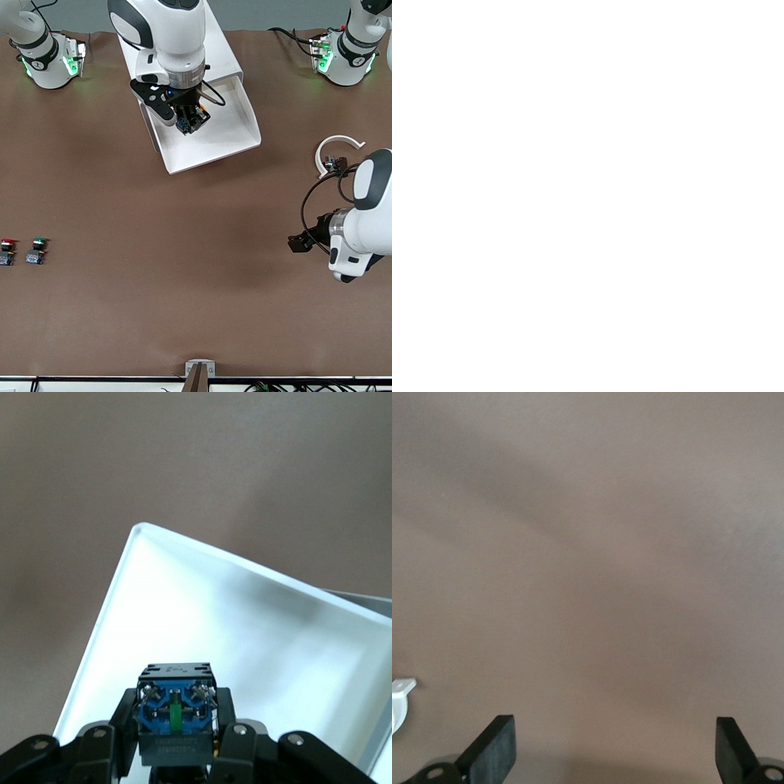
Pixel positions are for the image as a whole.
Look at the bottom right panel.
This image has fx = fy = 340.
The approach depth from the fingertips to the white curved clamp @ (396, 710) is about 0.199 metres.
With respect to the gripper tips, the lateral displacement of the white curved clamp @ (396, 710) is 0.252 metres to the left.
